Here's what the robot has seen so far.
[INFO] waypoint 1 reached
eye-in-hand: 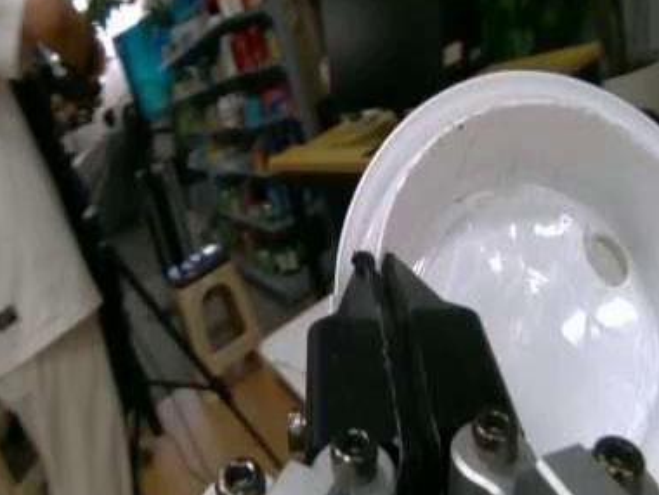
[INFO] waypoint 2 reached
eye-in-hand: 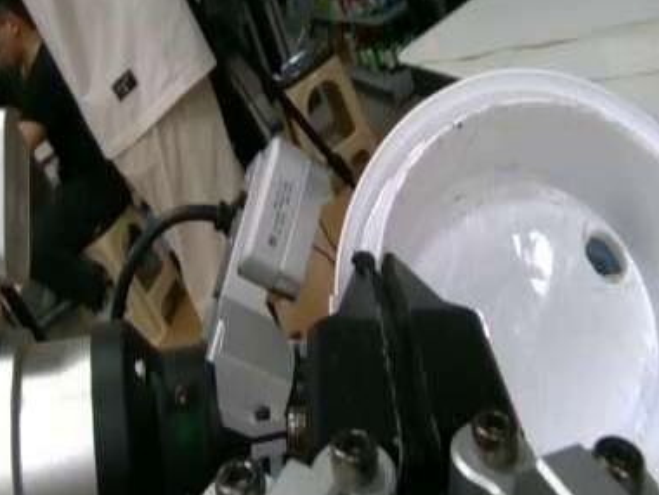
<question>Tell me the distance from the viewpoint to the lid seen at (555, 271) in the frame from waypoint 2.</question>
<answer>0.16 m</answer>
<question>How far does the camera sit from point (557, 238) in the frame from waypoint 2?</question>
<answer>0.17 m</answer>
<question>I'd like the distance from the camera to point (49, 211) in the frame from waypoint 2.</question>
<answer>2.22 m</answer>
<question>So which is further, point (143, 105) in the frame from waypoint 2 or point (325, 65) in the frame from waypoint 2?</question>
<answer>point (325, 65) in the frame from waypoint 2</answer>
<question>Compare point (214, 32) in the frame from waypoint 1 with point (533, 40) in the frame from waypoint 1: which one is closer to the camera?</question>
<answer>point (533, 40) in the frame from waypoint 1</answer>
